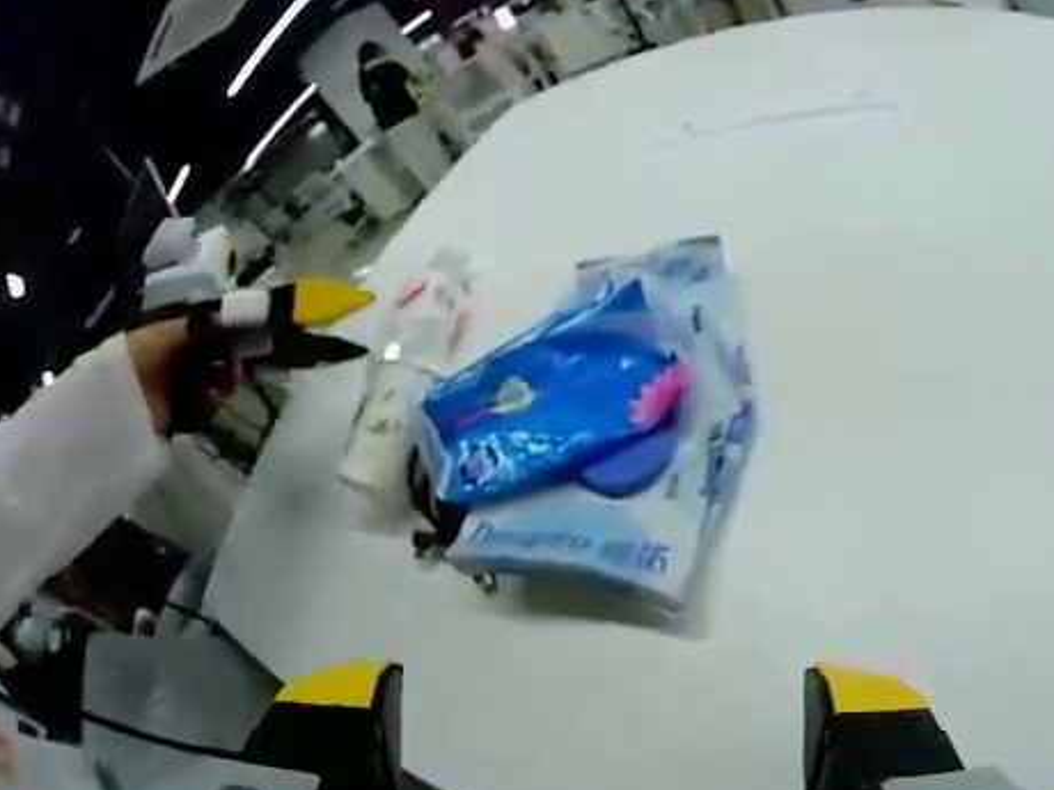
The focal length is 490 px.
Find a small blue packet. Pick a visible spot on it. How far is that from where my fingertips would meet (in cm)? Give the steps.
Where the fingertips would meet: pixel (630, 638), depth ≈ 12.8 cm
Small blue packet: pixel (580, 385), depth ≈ 23.9 cm
Ahead = object depth − fingertip depth = 23.9 − 12.8 = 11.1 cm
Right of the fingertips ≈ -1.6 cm
Down from the fingertips ≈ -8.3 cm
Distance = √(ahead² + right² + down²) = √(11.1² + (-1.6)² + (-8.3)²) = 14.0 cm
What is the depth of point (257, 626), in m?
0.334
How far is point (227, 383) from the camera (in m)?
0.280
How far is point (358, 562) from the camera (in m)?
0.307
